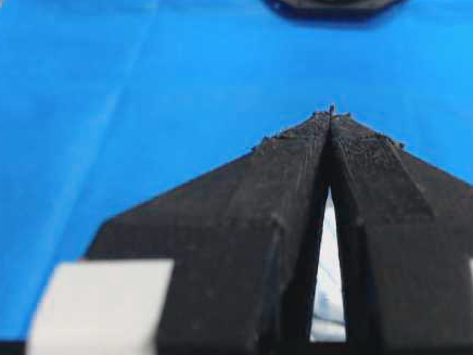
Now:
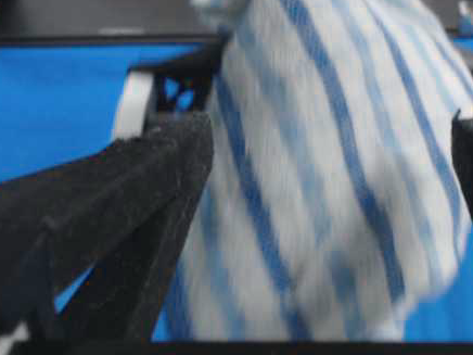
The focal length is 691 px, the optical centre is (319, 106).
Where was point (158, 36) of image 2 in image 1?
out of view
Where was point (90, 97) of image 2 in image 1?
[115, 24]
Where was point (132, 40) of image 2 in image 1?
out of view
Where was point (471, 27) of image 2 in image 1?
out of view
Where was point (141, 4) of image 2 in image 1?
out of view
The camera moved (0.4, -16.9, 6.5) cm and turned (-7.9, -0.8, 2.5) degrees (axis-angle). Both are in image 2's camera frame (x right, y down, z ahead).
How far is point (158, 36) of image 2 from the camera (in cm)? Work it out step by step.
In image 1: out of view, so can't triangulate
Depth by eye: about 70.8 cm
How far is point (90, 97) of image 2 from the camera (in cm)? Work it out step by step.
In image 1: (115, 24)
Lens distortion: small
Without the rotation = (115, 24) rotated by (7.9, 0.8, -2.5) degrees = (115, -65)
Disparity in y = -65 - 97 = -162 px
Pixels from centre = -65 - 106 = -171 px
Depth = (focal length * move down - pixels from centre * move ahead) / disparity = (691 * (-16.9) - (-171) * 6.5) / (-162) = (-11677.9 - (-1111.5)) / (-162) = -10566.4 / (-162) = 65.2 cm
